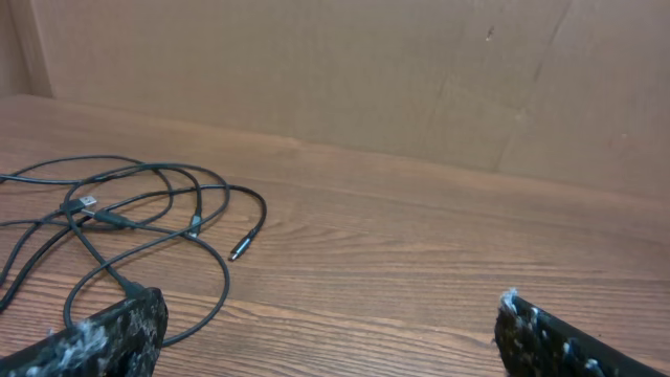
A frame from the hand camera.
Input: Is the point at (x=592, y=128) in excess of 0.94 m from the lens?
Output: No
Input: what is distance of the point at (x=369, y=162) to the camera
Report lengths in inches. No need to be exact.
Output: 23
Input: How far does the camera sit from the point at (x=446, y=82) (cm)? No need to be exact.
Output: 57
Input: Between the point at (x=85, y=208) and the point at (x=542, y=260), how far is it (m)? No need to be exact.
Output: 0.53
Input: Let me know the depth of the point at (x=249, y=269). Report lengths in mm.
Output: 327
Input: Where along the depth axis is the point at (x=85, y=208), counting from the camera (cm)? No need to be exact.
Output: 35
